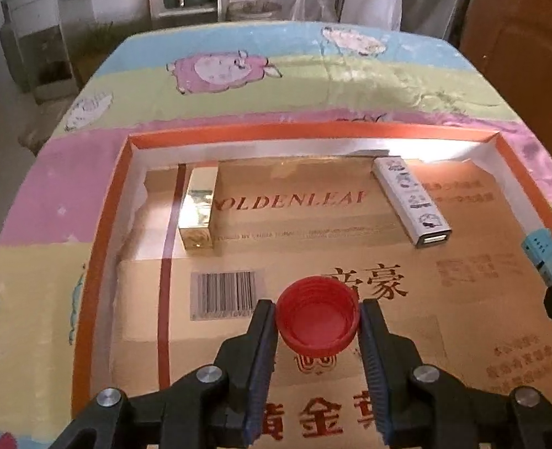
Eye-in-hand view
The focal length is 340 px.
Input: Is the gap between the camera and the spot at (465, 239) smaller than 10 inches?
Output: Yes.
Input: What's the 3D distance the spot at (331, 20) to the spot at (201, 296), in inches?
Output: Around 48.9 inches.
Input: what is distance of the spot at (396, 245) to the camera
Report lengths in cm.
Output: Approximately 20.0 centimeters.
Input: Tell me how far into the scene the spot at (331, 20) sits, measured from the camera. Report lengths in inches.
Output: Its depth is about 43.2 inches.
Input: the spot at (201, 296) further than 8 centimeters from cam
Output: Yes.
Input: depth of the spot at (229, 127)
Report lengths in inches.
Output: It's 8.9 inches away.
